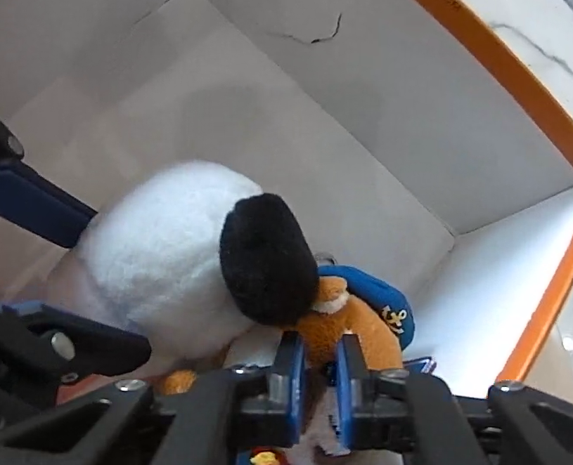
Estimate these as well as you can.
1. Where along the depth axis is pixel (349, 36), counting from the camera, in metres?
0.230
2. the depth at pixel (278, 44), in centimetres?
26.6
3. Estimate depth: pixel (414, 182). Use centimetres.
27.3
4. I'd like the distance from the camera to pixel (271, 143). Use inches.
10.5
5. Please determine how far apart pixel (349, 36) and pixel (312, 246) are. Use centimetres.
10.3
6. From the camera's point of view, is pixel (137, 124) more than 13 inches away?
no
